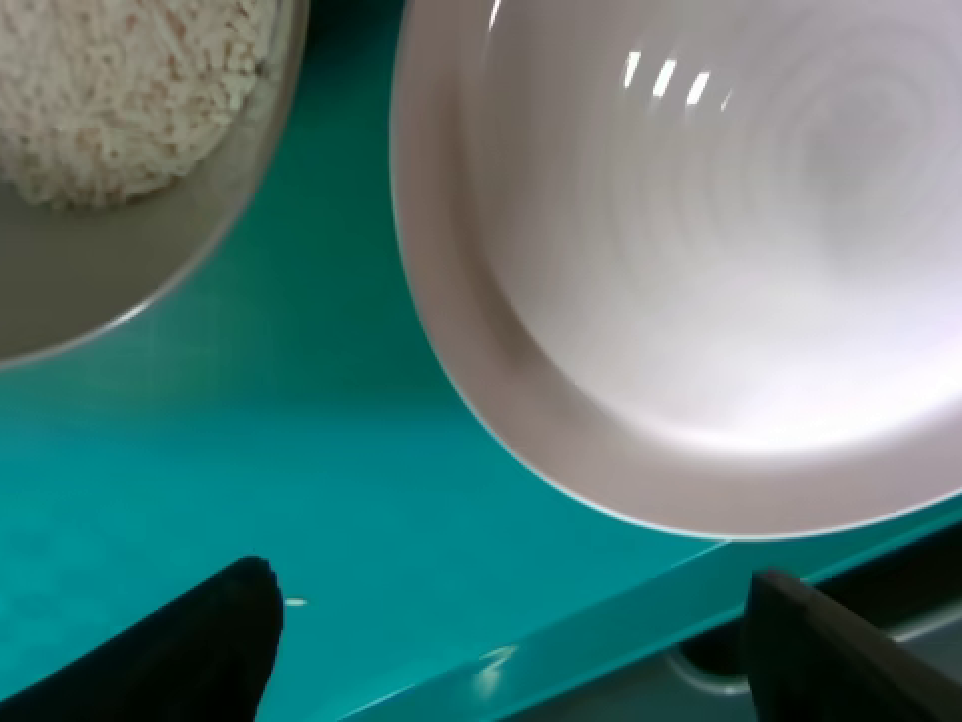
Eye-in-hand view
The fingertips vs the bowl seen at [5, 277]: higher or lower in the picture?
Lower.
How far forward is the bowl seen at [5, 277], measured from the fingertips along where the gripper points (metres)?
Approx. 0.027 m.
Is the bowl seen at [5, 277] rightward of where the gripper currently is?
No.
